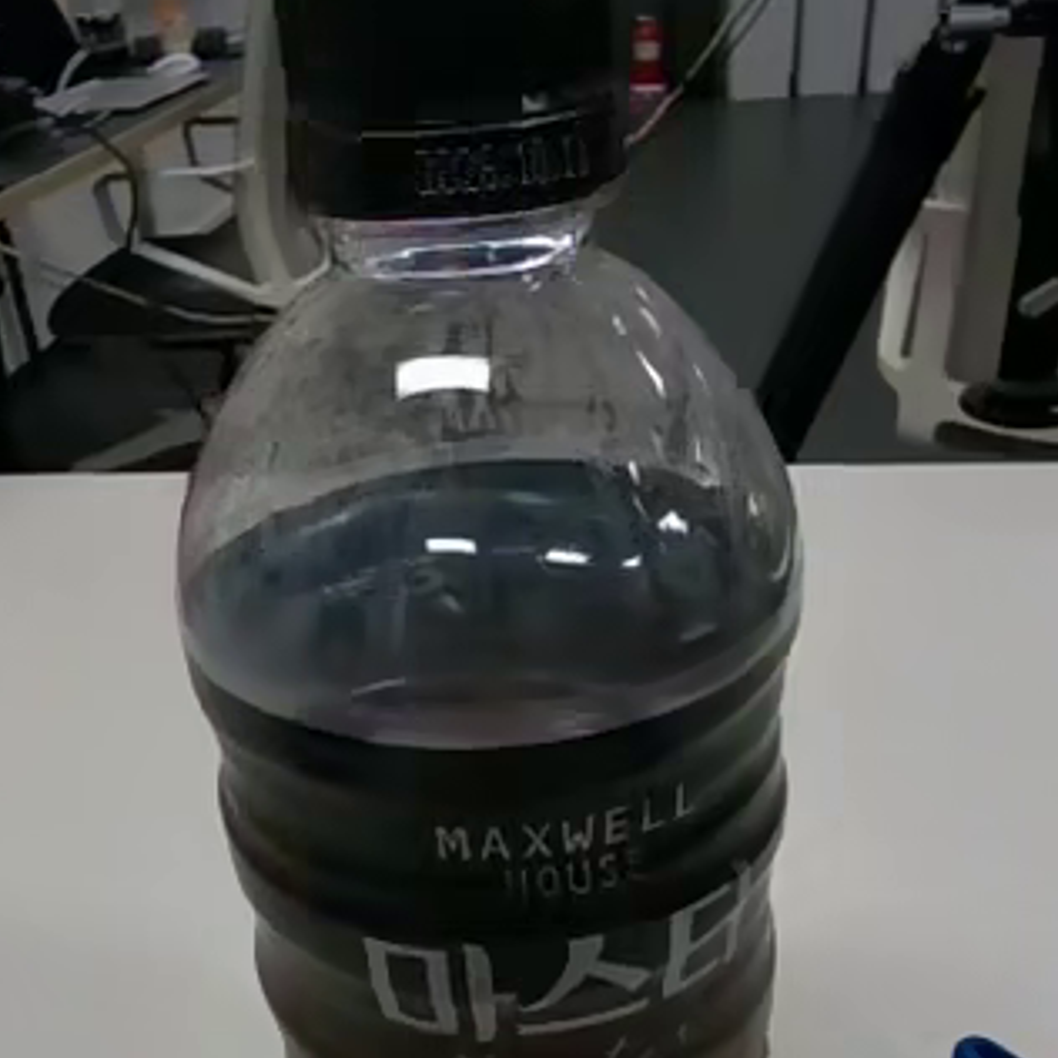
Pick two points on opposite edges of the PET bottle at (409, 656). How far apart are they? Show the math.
Physical size ≈ 6.1 cm
Opposite edges: (185, 656), (785, 656)
Size in pixels = 785 - 185 = 600 px
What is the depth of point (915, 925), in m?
0.27
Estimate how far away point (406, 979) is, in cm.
13.9
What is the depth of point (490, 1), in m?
0.10
